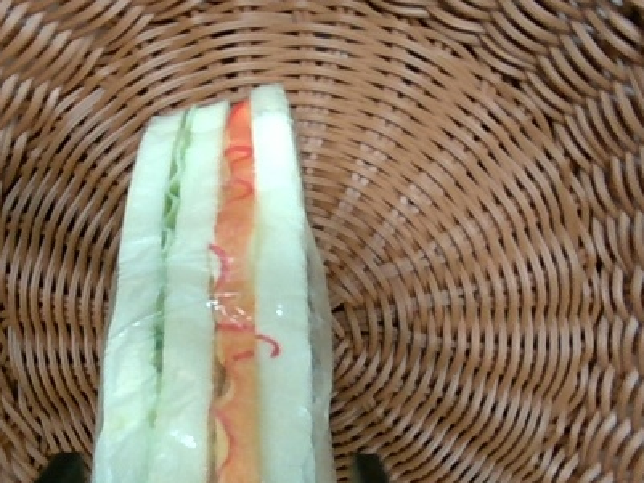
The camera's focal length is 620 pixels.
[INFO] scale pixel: Can't see any scale.
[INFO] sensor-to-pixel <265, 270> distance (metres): 0.152
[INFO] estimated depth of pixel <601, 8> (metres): 0.178
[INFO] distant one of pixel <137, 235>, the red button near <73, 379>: No red button in this image.
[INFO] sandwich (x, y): <217, 350>
